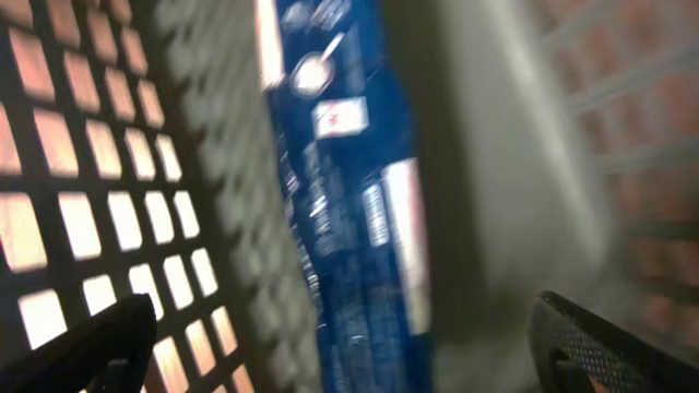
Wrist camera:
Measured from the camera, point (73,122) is 160 mm away.
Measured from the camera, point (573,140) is 205 mm away.
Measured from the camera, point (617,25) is 155 mm away.
